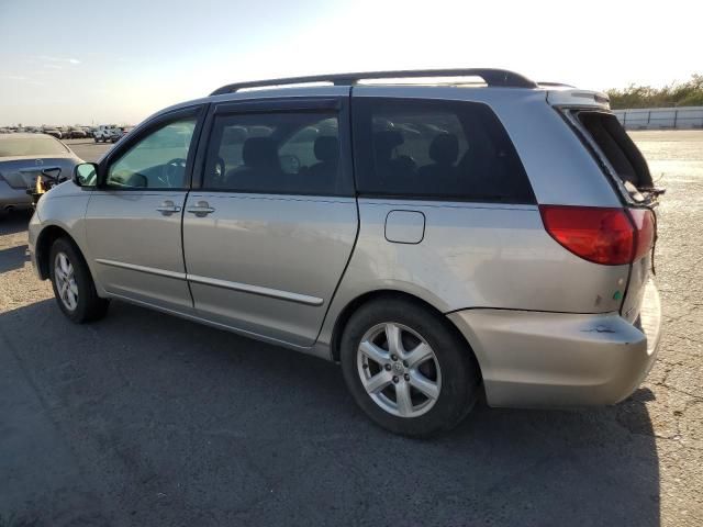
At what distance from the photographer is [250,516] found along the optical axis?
2305mm

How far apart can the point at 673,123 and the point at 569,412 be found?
140 feet

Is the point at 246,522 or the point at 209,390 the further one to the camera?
the point at 209,390

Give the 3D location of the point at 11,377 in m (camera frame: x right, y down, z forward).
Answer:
(-2.28, 0.76, 3.64)

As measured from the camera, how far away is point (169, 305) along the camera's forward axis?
3881 millimetres

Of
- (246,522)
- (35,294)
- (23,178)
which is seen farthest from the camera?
(23,178)

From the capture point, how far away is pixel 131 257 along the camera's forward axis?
397 cm

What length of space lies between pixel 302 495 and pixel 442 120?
1874 millimetres

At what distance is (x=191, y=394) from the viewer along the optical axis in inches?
132

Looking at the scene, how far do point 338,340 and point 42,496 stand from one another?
62.3 inches

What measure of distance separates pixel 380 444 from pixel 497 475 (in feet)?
1.96

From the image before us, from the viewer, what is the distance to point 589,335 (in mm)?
2279

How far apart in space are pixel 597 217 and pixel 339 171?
131cm

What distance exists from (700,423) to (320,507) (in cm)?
206

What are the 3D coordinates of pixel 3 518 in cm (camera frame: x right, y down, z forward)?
(-149, 109, 232)

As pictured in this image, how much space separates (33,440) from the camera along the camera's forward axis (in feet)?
9.50

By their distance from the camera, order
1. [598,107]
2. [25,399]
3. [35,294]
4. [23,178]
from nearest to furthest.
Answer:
[598,107], [25,399], [35,294], [23,178]

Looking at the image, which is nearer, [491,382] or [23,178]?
[491,382]

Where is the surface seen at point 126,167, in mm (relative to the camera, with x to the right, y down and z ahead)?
(-1710, -732, 4125)

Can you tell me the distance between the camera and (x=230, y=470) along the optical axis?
2609 mm

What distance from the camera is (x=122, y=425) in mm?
3010

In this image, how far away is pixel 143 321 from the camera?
4633mm

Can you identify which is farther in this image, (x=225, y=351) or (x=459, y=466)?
(x=225, y=351)
